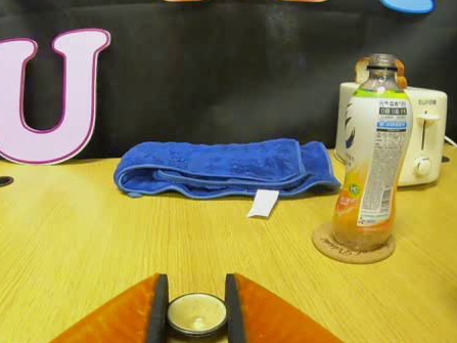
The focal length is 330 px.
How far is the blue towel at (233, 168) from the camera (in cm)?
51.9
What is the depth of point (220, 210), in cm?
40.7
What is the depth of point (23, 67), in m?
0.619
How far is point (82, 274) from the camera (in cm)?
26.1
